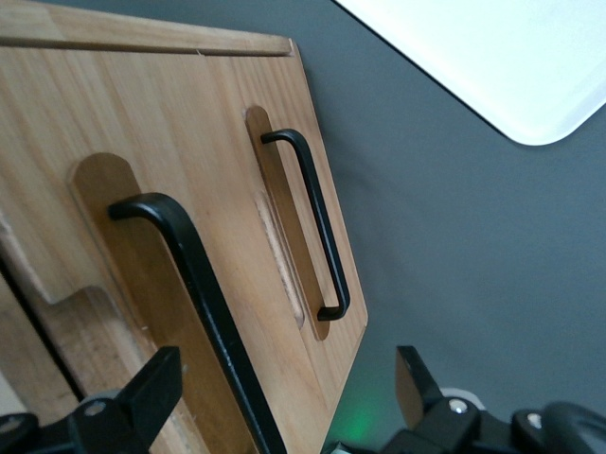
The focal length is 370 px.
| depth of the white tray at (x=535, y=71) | 301 millimeters. |
